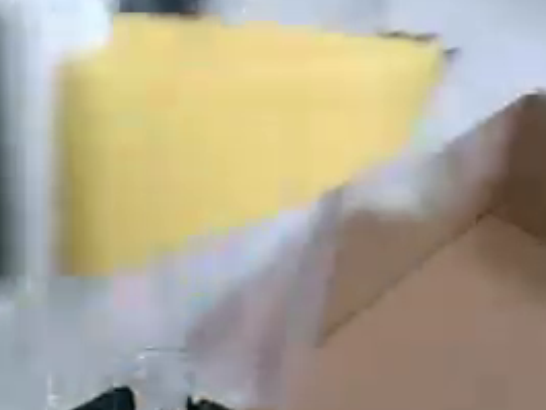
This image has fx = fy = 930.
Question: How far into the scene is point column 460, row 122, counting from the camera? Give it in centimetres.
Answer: 43.5 centimetres

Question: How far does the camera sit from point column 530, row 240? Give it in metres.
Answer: 0.366 metres

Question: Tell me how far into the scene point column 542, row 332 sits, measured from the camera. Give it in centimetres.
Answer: 33.2 centimetres

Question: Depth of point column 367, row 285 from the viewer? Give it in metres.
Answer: 0.328 metres

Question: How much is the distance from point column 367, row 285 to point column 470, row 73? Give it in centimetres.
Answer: 17.5 centimetres

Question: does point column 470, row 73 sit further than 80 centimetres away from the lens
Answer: No

